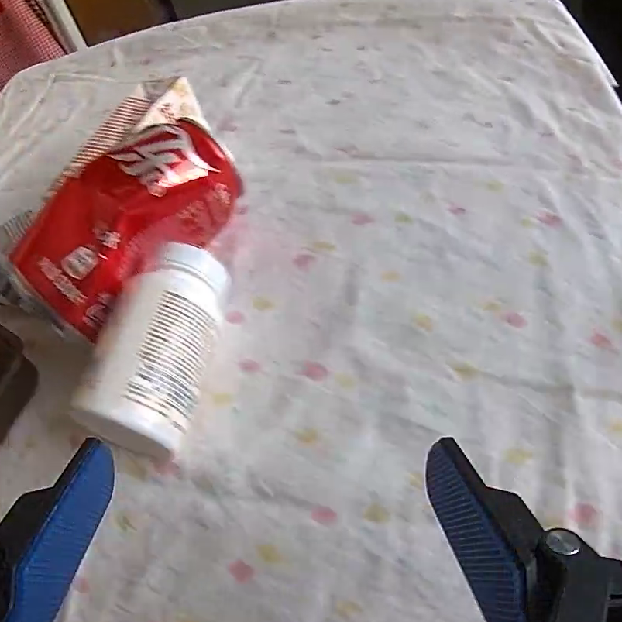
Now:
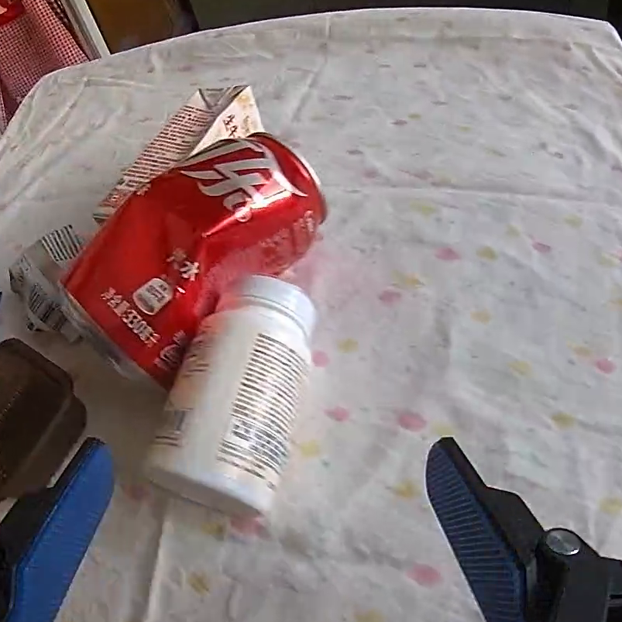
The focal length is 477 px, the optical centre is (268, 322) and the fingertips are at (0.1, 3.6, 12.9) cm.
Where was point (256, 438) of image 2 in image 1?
[160, 381]
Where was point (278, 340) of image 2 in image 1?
[184, 296]
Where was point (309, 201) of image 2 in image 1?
[222, 176]
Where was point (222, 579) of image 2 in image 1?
[144, 517]
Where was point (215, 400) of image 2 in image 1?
[126, 349]
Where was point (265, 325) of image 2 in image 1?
[172, 284]
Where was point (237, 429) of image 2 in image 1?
[141, 372]
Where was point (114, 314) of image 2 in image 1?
[48, 281]
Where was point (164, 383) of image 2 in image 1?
[91, 338]
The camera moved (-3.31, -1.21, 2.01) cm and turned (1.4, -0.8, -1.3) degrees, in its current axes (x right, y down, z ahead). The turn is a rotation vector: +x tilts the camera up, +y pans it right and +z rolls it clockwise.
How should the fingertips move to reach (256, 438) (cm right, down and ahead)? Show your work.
Match in image 1: (160, 381)
Lens distortion: small
With the camera's turn undone = (160, 381) rotated by (-1.4, 0.8, 1.3) degrees = (165, 390)
Shift in x = 165 - 256 = -91 px
Pixels from centre = 165 - 268 = -103 px
Depth = (focal length * move right - pixels from centre * move ahead) / shift = (477 * (-3.31) - (-103) * 2.01) / (-91) = (-1578.87 - (-207.03)) / (-91) = -1371.84 / (-91) = 15.1 cm
Right of the camera = (x - centre x) * depth / focal length = (256 - 268) * 15.1 / 477 = -0.4 cm
Down from the camera = (y - centre y) * depth / focal length = (438 - 322) * 15.1 / 477 = 3.7 cm
Offset = (right, down, depth) - fingertips = (-0.4, 3.7, 15.1) - (0.1, 3.6, 12.9) = (-0.5, 0.1, 2.2) cm
Is that point where the fingertips would close? no
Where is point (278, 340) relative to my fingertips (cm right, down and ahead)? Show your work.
Match in image 1: (184, 296)
Lens distortion: small
With the camera's turn undone = (184, 296) rotated by (-1.4, 0.8, 1.3) degrees = (191, 306)
Shift in x = 191 - 278 = -87 px
Pixels from centre = 191 - 268 = -77 px
Depth = (focal length * move right - pixels from centre * move ahead) / shift = (477 * (-3.31) - (-77) * 2.01) / (-87) = (-1578.87 - (-154.77)) / (-87) = -1424.1 / (-87) = 16.4 cm
Right of the camera = (x - centre x) * depth / focal length = (278 - 268) * 16.4 / 477 = 0.3 cm
Down from the camera = (y - centre y) * depth / focal length = (340 - 322) * 16.4 / 477 = 0.6 cm
Offset = (right, down, depth) - fingertips = (0.3, 0.6, 16.4) - (0.1, 3.6, 12.9) = (0.2, -3.0, 3.5) cm
Is that point where the fingertips would close? no
